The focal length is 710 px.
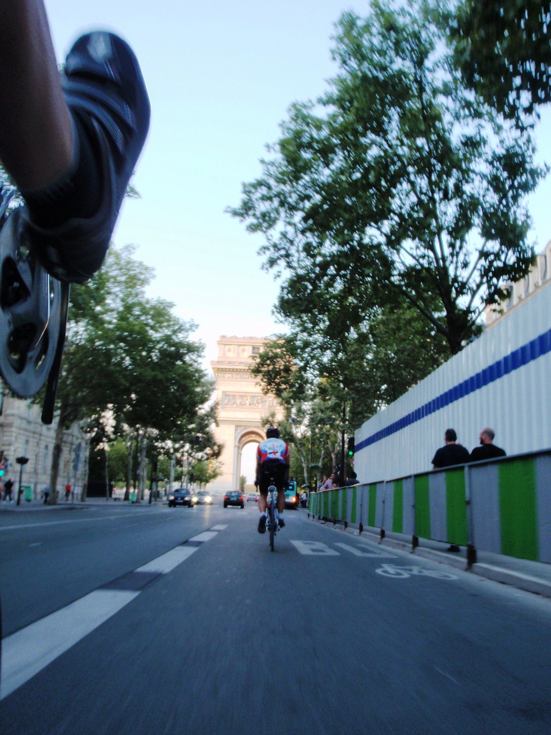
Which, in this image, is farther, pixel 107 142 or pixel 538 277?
pixel 538 277

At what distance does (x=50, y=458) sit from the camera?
5494cm

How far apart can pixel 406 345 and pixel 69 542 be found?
24.7 m

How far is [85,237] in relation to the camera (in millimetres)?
1421

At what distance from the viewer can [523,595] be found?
20.8 ft

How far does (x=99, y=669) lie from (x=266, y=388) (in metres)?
29.6

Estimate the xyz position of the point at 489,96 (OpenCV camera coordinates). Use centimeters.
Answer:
(239, -302, 791)

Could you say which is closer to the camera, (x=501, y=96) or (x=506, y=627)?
(x=506, y=627)

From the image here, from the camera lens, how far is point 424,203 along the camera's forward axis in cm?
1730

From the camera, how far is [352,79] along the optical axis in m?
17.4

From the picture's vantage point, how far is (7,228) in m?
1.34

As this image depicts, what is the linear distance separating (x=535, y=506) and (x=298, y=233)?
1485cm

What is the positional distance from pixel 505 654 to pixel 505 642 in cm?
37

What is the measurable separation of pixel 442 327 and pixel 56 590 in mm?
17631

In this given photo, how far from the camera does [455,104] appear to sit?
17.3 meters

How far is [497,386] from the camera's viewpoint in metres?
13.7

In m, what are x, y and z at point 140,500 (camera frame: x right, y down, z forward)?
(-12.47, 12.27, 65.50)

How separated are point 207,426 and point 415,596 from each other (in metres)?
66.1

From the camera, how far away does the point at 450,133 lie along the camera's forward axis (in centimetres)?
1755

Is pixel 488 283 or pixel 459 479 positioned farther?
pixel 488 283

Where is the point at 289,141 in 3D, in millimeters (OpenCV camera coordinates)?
(370, -6005, 18875)

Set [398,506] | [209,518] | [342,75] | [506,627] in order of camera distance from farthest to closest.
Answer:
1. [209,518]
2. [342,75]
3. [398,506]
4. [506,627]

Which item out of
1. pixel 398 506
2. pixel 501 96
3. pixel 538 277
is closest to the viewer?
pixel 501 96
